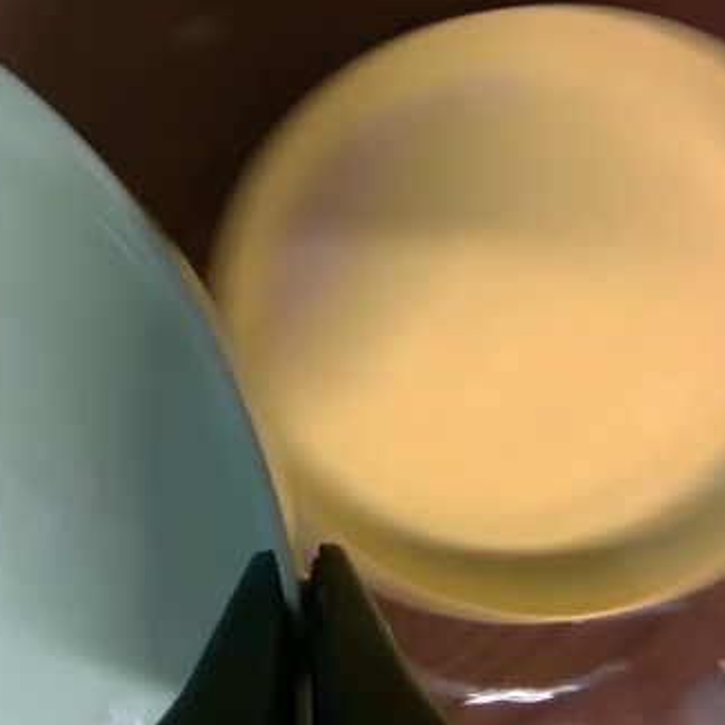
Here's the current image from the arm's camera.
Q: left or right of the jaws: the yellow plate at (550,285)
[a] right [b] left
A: [a]
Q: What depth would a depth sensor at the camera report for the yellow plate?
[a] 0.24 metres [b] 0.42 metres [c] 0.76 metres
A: [a]
